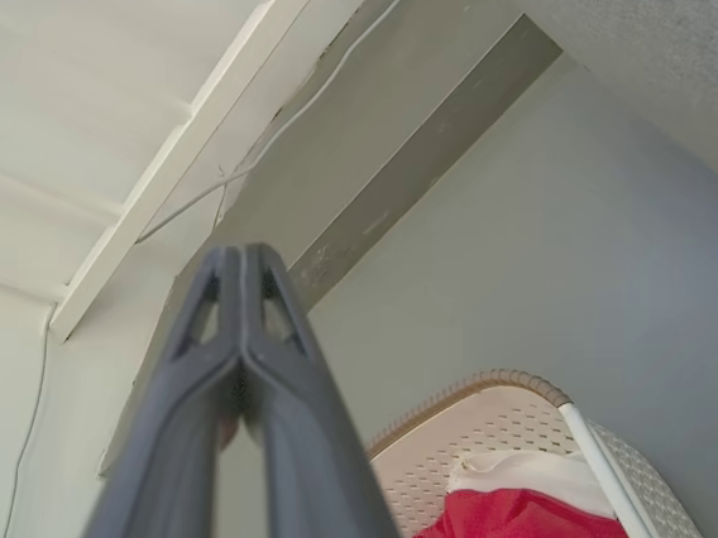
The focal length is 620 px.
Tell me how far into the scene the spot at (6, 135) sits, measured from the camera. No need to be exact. 33 in
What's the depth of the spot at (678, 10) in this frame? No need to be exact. 10 in
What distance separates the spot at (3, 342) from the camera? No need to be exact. 36 in
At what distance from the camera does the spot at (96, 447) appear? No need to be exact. 41 in
